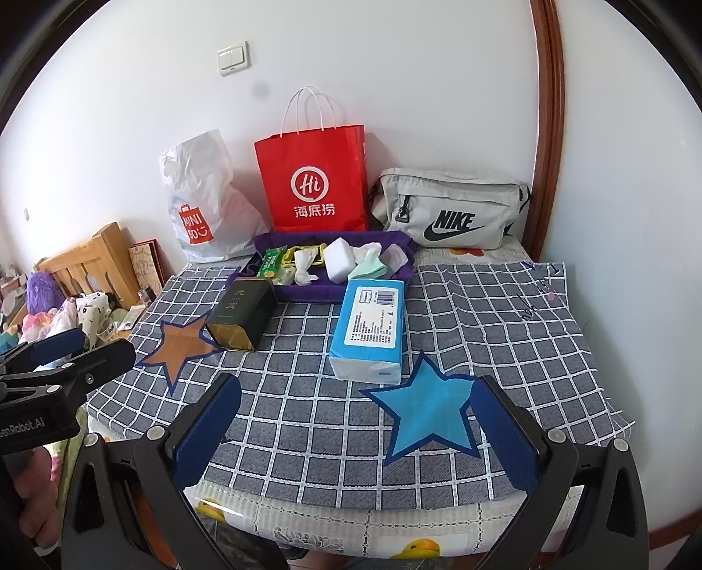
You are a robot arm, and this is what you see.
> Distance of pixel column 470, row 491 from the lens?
Approximately 22.4cm.
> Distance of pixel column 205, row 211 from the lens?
Approximately 50.6cm.
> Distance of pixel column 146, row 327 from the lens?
Approximately 45.1cm.
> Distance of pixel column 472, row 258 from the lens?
Approximately 56.4cm.
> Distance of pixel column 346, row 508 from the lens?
Approximately 22.7cm.
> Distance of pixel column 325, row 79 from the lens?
Approximately 48.5cm.
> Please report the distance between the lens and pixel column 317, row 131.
Approximately 47.8cm.
